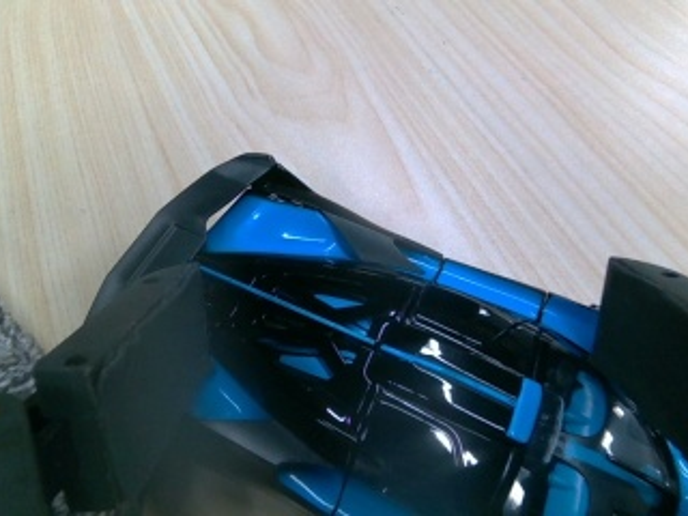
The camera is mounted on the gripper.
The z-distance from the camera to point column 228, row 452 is 91 millimetres.
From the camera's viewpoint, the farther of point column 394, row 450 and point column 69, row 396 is point column 394, row 450.
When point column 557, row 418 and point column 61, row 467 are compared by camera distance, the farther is point column 557, row 418.
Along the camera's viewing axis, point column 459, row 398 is 84 millimetres out.
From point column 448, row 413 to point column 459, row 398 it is 3 millimetres.
